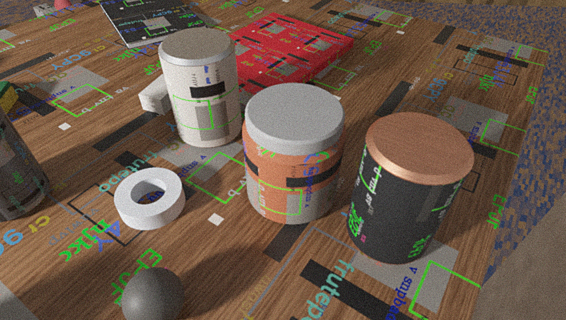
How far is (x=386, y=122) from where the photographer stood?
265 millimetres

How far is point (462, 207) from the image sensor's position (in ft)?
1.144

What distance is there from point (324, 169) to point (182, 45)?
186 mm

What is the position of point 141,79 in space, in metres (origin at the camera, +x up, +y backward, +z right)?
(0.114, -0.502, -0.199)

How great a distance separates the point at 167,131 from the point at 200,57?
12.7cm

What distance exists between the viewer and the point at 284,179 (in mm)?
283

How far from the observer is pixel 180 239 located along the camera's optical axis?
318mm

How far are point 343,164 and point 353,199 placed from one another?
3.82 inches

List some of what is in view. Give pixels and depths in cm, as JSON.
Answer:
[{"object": "ball", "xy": [153, 295], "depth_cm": 24.0}, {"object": "jar", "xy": [293, 151], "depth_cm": 26.5}, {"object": "block", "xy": [156, 97], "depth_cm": 43.3}, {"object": "can", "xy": [202, 85], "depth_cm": 34.1}]

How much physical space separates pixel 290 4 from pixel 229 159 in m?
0.437

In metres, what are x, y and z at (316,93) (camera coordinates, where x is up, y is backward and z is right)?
(0.056, -0.303, 0.029)

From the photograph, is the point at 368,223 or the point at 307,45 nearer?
the point at 368,223

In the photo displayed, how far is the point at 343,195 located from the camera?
0.357 metres

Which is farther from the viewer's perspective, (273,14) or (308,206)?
(273,14)

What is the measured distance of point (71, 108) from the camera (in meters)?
0.452

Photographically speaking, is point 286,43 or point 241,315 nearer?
point 241,315

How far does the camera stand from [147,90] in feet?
1.451

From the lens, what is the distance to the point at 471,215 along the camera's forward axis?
1.120ft
